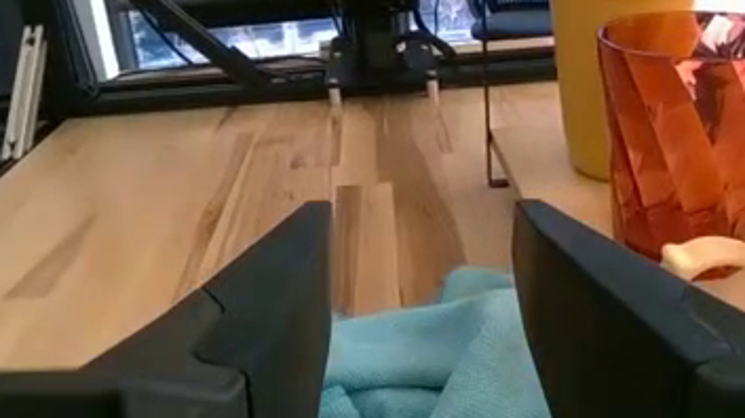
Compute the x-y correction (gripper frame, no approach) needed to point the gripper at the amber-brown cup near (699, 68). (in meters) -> To center the amber-brown cup near (699, 68) on the tool axis, the gripper moves 0.13 meters to the right and 0.03 meters down.
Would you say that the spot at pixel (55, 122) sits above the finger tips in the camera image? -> Yes.
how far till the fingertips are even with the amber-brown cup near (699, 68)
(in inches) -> The amber-brown cup near (699, 68): 7 inches.
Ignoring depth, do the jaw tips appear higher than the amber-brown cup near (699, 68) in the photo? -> No.
